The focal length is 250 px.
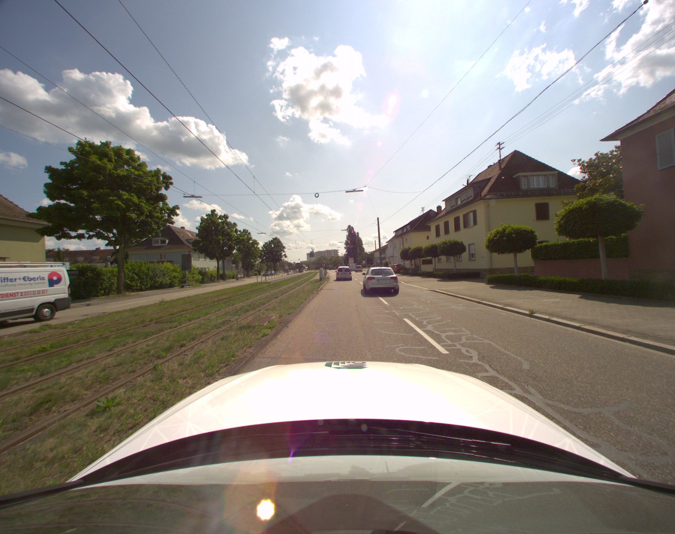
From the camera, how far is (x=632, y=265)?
11.1 meters

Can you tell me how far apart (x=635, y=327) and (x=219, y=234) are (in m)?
46.8

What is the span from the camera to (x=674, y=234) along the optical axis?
9.64 metres

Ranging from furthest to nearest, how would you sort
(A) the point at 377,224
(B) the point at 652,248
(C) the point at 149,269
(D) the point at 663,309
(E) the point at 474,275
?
(A) the point at 377,224 → (C) the point at 149,269 → (E) the point at 474,275 → (B) the point at 652,248 → (D) the point at 663,309

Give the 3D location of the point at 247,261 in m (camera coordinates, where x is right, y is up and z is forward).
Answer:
(-27.55, 1.13, 72.97)

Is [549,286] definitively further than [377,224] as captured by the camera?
No

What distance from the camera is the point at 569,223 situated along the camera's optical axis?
33.5ft

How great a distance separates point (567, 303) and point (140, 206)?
25.9 meters

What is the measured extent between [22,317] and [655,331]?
18550 mm

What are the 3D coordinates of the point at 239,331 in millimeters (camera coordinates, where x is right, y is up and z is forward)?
(-2568, -1608, 6297)

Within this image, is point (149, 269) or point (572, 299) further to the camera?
point (149, 269)

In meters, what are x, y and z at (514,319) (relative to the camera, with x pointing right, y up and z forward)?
(4.68, -1.44, 6.87)

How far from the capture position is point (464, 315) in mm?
7553

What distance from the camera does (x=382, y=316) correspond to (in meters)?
7.67

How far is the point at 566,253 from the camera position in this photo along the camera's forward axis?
14001 millimetres

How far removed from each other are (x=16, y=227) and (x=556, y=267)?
129 feet

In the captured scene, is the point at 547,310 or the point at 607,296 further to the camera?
the point at 607,296

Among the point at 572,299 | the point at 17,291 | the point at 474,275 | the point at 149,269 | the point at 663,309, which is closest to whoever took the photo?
the point at 663,309

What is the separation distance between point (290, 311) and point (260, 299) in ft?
18.2

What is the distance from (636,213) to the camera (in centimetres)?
906

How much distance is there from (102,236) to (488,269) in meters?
30.9

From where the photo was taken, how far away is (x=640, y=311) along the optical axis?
6.47 metres

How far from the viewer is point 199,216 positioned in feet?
133
